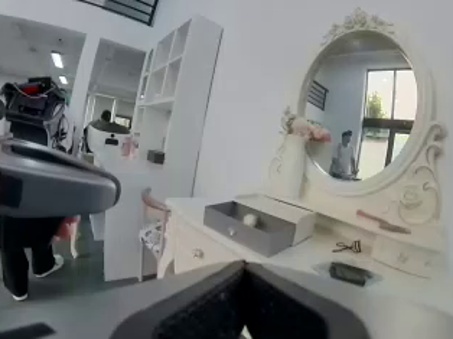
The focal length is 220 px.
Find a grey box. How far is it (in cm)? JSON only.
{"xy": [271, 235], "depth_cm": 47.4}
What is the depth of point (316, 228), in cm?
71.4
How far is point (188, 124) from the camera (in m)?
1.45
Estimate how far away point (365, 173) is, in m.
0.71
